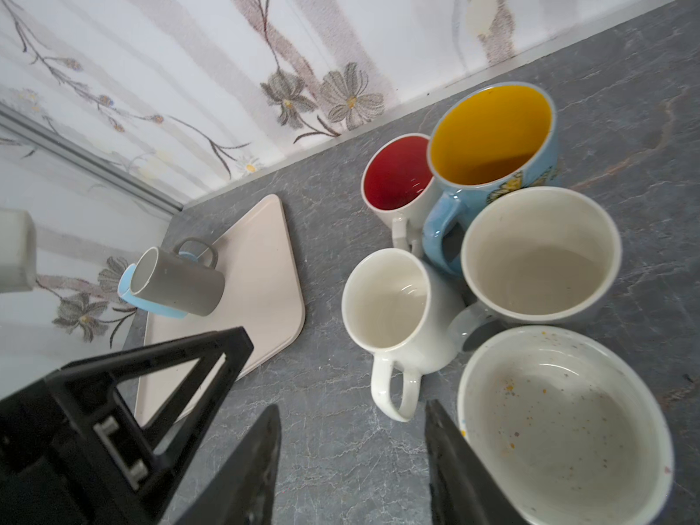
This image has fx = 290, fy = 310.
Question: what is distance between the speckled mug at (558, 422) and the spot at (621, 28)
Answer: 37.0cm

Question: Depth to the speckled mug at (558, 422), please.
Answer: 22.2cm

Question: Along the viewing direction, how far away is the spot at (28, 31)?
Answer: 43.7cm

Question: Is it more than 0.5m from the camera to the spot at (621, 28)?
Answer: no

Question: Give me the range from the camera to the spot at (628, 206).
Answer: 24.3cm

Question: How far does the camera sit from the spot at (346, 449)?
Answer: 30.4cm

